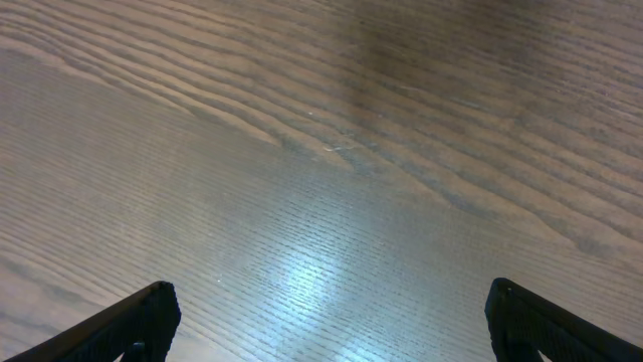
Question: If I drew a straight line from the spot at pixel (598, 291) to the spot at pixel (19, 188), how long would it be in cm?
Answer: A string stretched from the spot at pixel (598, 291) to the spot at pixel (19, 188) would measure 47.9 centimeters.

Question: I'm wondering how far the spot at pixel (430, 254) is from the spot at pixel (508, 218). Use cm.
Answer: The straight-line distance between the spot at pixel (508, 218) and the spot at pixel (430, 254) is 6.0 centimeters.

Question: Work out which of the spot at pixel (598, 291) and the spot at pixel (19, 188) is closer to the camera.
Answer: For the spot at pixel (598, 291) versus the spot at pixel (19, 188), closer to the camera is the spot at pixel (598, 291).

